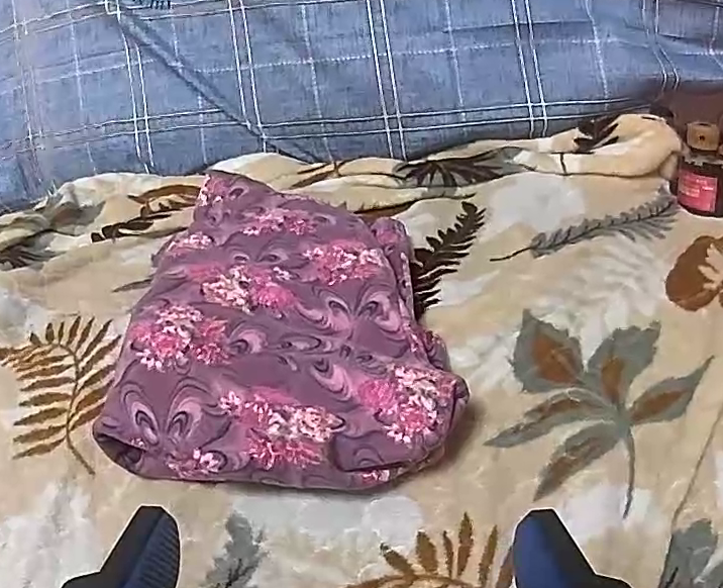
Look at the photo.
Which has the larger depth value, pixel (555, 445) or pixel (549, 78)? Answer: Pixel (549, 78).
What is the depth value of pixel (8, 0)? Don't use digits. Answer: Sixty-three centimetres.
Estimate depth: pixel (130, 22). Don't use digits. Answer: Sixty-two centimetres.
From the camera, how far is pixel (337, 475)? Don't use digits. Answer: Thirty-three centimetres.
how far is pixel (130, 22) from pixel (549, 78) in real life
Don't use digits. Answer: Forty-six centimetres.
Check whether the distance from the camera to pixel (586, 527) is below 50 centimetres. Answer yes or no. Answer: Yes.
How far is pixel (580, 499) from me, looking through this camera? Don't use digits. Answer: Thirty-three centimetres.
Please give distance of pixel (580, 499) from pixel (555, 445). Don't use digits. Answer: Four centimetres.
